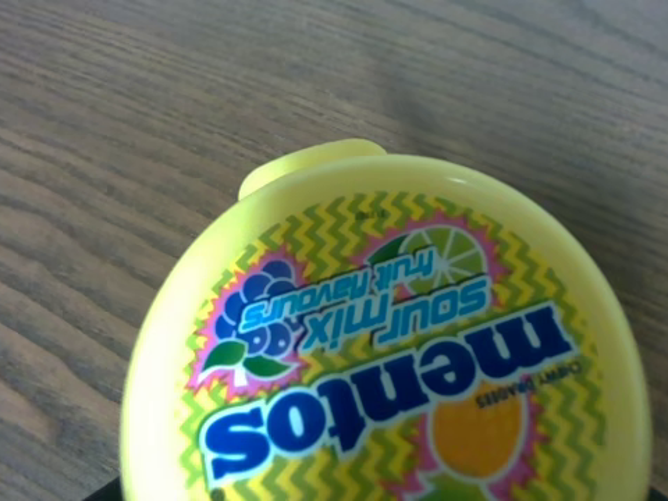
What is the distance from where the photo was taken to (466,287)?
0.062m

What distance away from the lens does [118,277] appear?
0.151 meters

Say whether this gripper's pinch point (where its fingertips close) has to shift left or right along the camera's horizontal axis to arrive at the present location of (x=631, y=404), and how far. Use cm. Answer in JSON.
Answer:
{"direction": "right", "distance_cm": 3.0}

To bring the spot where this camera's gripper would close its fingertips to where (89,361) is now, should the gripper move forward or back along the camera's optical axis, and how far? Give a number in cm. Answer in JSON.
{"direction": "forward", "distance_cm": 4.5}

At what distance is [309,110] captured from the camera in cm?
17.5

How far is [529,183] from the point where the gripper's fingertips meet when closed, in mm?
103

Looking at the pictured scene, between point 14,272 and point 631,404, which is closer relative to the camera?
point 631,404

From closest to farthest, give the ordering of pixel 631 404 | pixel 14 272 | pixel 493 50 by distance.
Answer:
pixel 631 404 < pixel 14 272 < pixel 493 50

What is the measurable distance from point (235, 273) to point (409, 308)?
0.087 feet

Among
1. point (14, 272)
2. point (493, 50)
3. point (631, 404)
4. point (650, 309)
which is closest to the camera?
point (631, 404)

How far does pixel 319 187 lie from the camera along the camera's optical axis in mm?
72

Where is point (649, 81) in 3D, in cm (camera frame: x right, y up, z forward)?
(12.8, 6.9, 17.1)

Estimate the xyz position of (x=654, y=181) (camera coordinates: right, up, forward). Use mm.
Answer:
(115, 25, 151)

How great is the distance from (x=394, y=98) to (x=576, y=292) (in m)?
0.132

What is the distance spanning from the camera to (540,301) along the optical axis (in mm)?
60

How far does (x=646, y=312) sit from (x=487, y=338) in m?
0.107

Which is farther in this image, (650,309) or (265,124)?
(265,124)

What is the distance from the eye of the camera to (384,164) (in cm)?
7.2

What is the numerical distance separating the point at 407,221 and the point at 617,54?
17.3 cm

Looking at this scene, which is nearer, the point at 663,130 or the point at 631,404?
the point at 631,404

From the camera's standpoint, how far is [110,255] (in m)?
0.154

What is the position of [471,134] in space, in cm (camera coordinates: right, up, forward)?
(5.1, 4.3, 16.5)

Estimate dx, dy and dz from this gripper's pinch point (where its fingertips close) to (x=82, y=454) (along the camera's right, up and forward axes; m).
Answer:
(-0.076, -0.022, 0.034)

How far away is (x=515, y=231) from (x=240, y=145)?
0.127 meters

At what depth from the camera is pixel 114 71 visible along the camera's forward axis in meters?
0.190

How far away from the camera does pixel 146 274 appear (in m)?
0.151
